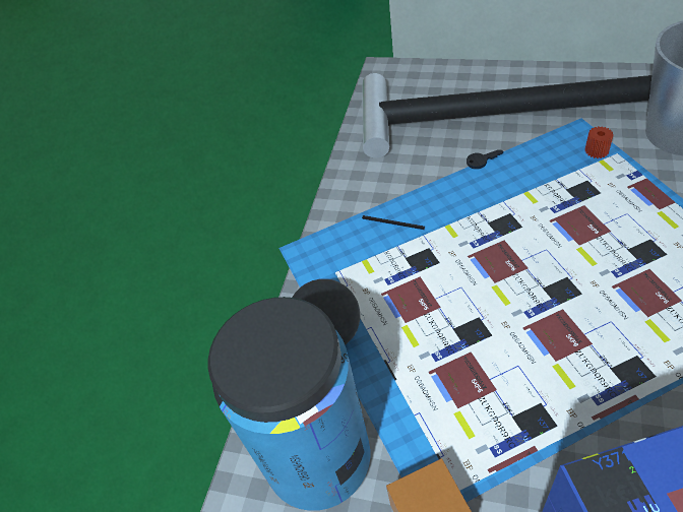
Which one is more in the foreground, the gear at <599, 142> or the jar at <292, 400>? Answer in a sentence.
The jar is closest.
Find the distance between the hammer at <485, 104> and the camera. Tell me briefly.
Looks like 0.62 meters.
Please report the distance between the lens and the surface at <301, 397>. Tell me briefly.
0.30 meters or so.
How far off is the surface at <199, 163> from whoever took this picture? Tell me briefly.
1.99 meters.
Could you check which is nearer to the camera, the surface at <145, 389> or the surface at <619, 140>? Answer in a sentence.
The nearer one is the surface at <619, 140>.
Camera distance of the surface at <485, 254>? Answer in a sentence.
It's 0.52 meters away.
depth of the surface at <659, 80>
Tell me briefly.
Estimated at 0.53 meters.
I want to know how far the surface at <535, 336> is from the camera. Tell me briefly.
Approximately 0.47 meters.
